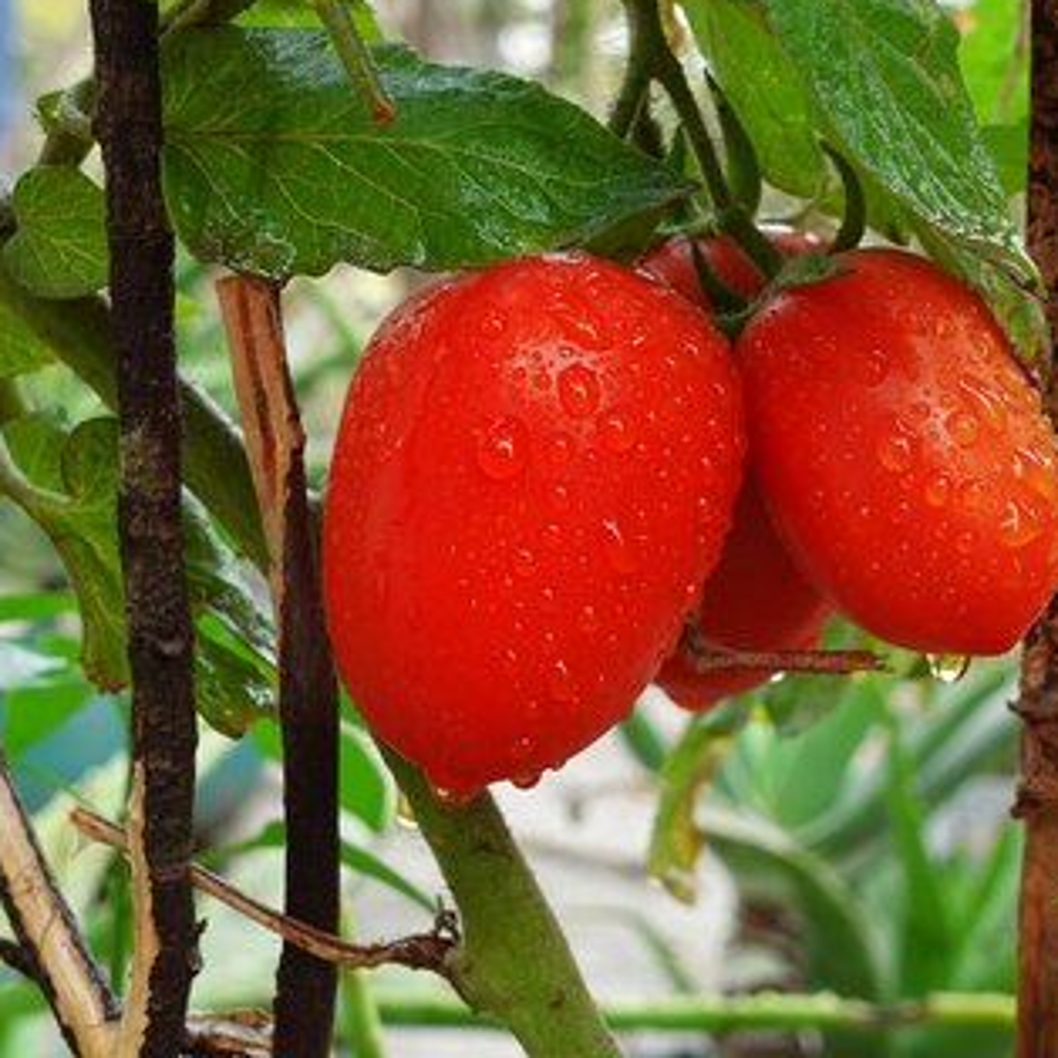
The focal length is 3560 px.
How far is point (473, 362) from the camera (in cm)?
44.3
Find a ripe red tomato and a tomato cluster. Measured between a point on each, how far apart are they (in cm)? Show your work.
Ripe red tomato: pixel (527, 510), depth ≈ 43.7 cm
Tomato cluster: pixel (668, 490), depth ≈ 44.2 cm
Gap across the image ≈ 1.8 cm
Depth gap = 44.2 − 43.7 = 0.5 cm
Total distance = √(gap across the image² + depth gap²) = √(1.8² + 0.5²) = 1.9 cm
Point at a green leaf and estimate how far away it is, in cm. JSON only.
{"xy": [372, 176], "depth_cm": 45.5}
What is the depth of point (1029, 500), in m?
0.453
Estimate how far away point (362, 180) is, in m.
0.456
